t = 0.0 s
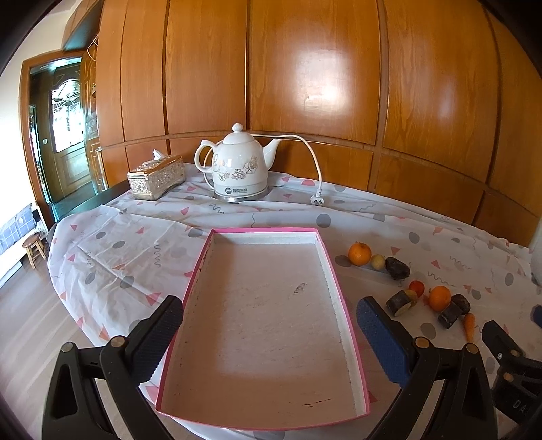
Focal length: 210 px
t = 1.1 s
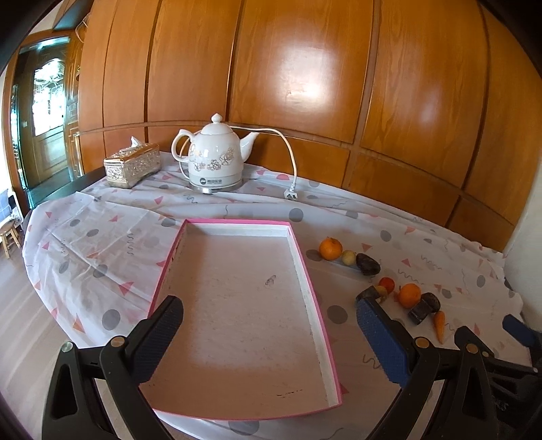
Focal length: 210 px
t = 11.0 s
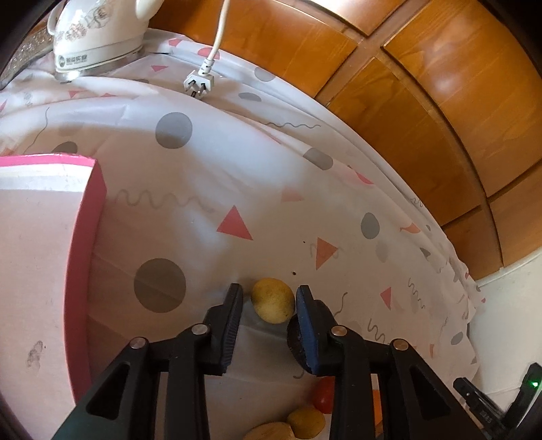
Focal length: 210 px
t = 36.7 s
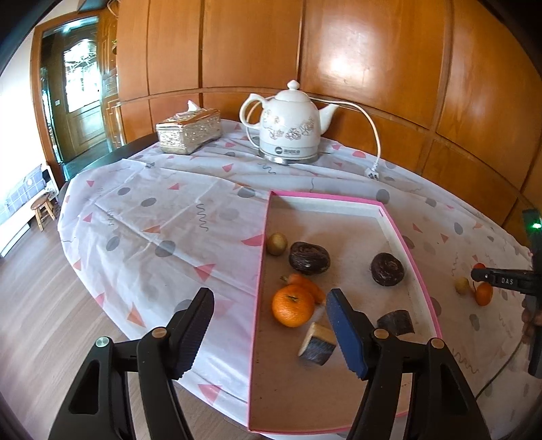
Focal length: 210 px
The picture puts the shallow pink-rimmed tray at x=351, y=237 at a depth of 0.281 m.
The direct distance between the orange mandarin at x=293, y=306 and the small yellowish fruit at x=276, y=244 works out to 0.087 m.
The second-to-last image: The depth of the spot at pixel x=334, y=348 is 0.066 m.
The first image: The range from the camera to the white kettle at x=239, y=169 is 0.474 m.
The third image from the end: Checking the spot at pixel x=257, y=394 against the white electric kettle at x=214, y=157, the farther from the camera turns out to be the white electric kettle at x=214, y=157.
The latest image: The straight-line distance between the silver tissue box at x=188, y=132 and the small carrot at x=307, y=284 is 0.482 m.
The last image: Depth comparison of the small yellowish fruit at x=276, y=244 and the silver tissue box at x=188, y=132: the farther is the silver tissue box.
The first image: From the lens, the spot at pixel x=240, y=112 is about 0.557 m away.
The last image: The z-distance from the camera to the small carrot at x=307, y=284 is 0.200 m.
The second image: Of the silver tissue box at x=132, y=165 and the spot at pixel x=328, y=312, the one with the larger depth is the silver tissue box at x=132, y=165.
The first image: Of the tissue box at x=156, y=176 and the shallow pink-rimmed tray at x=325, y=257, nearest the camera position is the shallow pink-rimmed tray.
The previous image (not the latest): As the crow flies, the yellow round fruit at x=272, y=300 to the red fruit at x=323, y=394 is 0.078 m.
